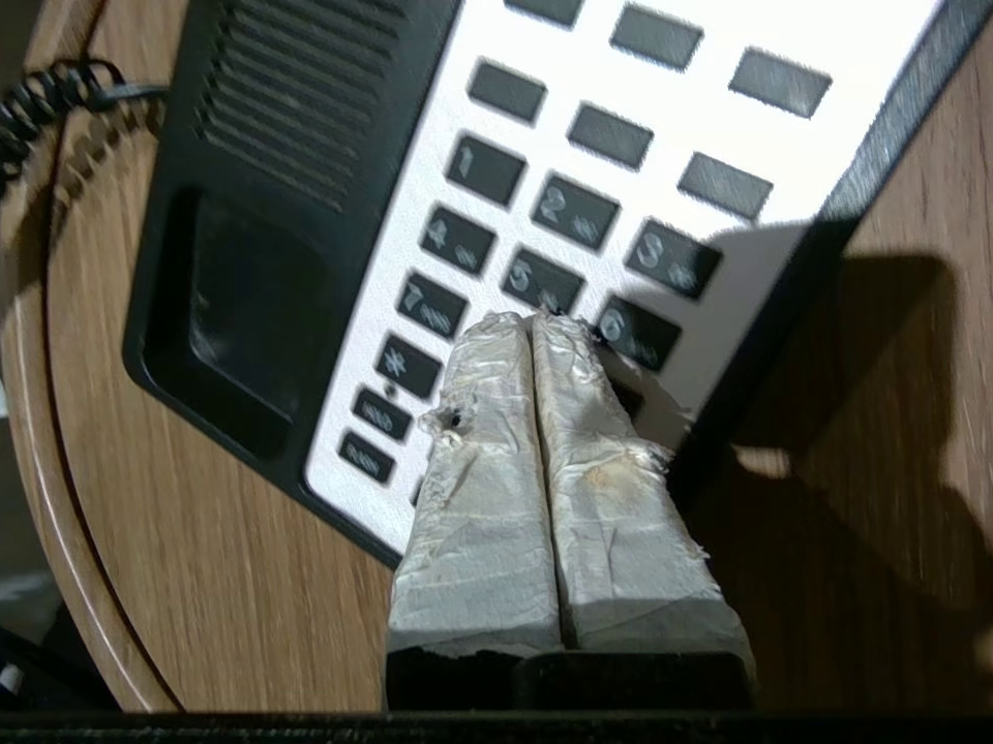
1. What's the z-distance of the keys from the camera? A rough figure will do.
Approx. 0.12 m
